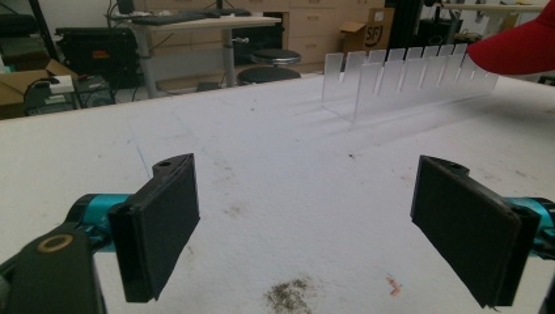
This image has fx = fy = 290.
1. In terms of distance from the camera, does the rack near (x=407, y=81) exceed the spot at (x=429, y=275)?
yes
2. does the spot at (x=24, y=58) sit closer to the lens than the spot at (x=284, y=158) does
no
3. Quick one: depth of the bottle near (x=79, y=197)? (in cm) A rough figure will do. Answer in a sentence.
I don't see a bottle.
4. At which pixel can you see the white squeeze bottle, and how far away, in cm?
I don't see the white squeeze bottle anywhere in the frame.
